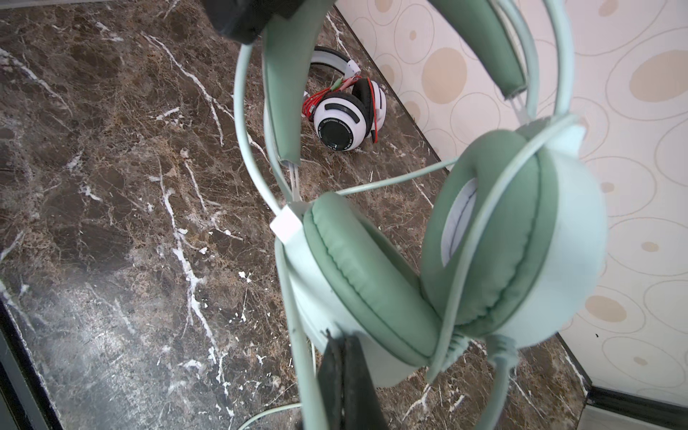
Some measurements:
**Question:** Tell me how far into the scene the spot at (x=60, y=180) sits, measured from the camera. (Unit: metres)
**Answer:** 0.315

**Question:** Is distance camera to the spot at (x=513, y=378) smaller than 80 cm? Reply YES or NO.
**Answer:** YES

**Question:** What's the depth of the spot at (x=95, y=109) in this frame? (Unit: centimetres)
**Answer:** 35.4

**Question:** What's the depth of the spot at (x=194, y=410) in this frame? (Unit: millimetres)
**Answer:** 293

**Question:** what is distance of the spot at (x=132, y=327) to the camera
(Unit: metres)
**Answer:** 0.296

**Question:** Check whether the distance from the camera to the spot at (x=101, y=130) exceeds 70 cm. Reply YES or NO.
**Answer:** NO

